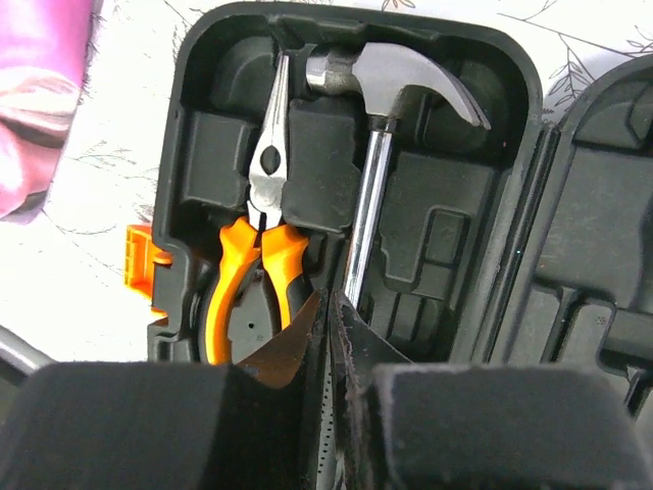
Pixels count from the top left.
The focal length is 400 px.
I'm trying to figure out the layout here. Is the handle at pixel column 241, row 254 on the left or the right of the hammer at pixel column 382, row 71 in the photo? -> left
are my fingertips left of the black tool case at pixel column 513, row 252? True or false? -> true
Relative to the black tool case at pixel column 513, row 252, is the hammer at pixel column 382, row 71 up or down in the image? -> up
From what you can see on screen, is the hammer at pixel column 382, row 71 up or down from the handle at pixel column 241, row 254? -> up
